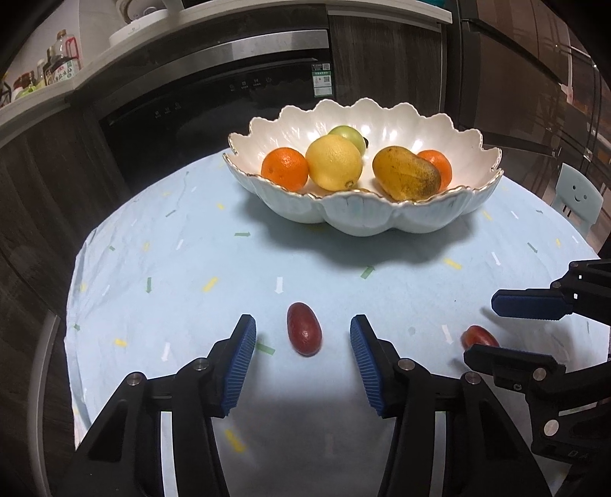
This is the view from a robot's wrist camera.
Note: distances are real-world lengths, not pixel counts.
pixel (x=323, y=126) ↔ pixel (x=162, y=403) distance: 14 inches
pixel (x=443, y=302)/pixel (x=259, y=138) farther from lens: pixel (x=259, y=138)
depth at pixel (x=415, y=355): 5 inches
